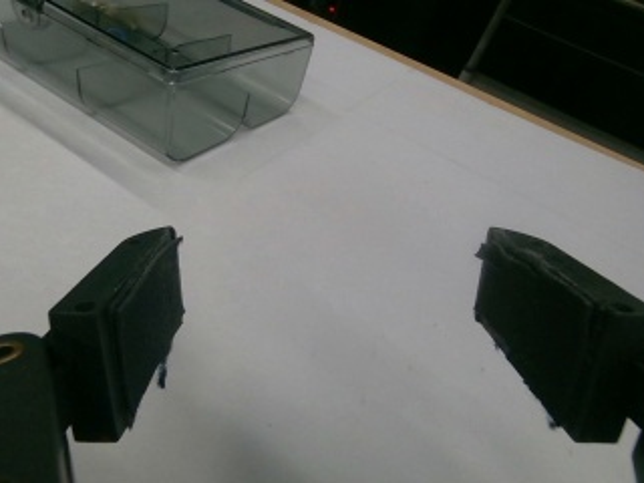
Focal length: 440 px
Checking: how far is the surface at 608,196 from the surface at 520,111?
18.0 centimeters.
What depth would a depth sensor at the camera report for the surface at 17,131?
19.5 centimeters.
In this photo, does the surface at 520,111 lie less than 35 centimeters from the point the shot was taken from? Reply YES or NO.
NO.
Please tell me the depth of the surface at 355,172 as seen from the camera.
25.9 centimeters.
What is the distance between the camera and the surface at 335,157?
26.4 centimeters.
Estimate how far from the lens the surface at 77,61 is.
19.8 centimeters.
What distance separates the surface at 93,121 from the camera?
21.9 centimeters.
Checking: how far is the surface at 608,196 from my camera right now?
33.9 centimeters.
